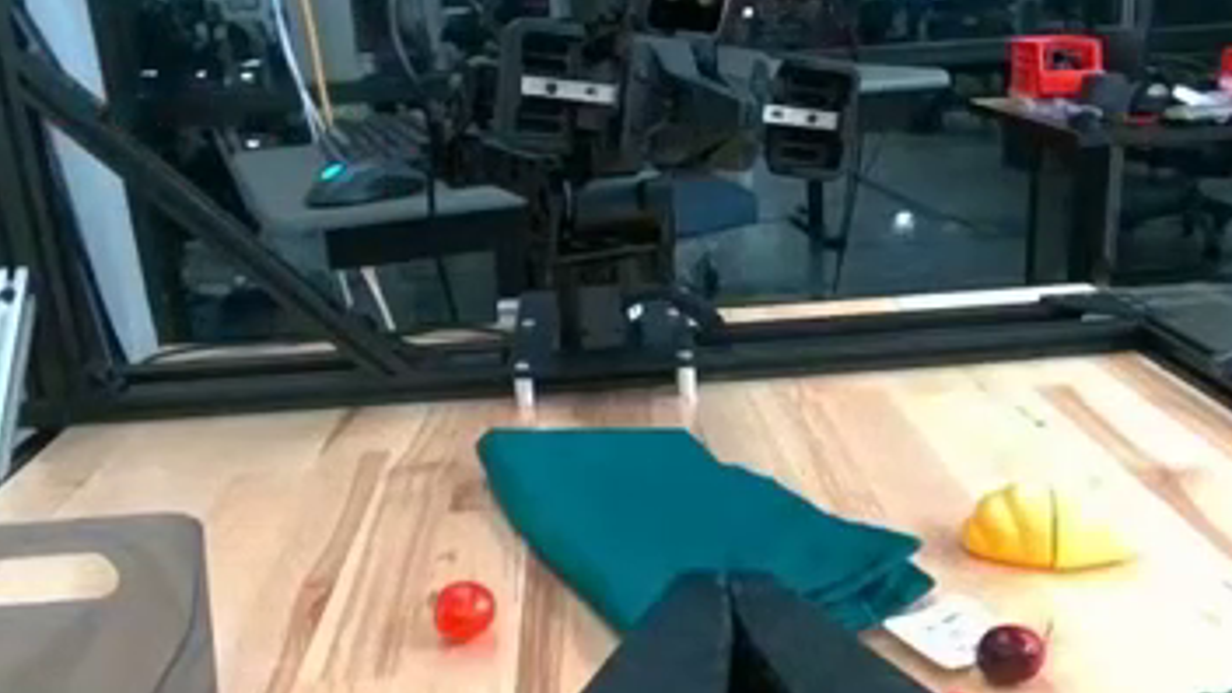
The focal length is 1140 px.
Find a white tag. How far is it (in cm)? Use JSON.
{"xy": [943, 628], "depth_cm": 44.9}
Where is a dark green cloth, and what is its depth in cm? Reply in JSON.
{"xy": [631, 509], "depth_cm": 55.9}
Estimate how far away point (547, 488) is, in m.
0.575
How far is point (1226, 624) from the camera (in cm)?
45.0
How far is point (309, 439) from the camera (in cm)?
71.1
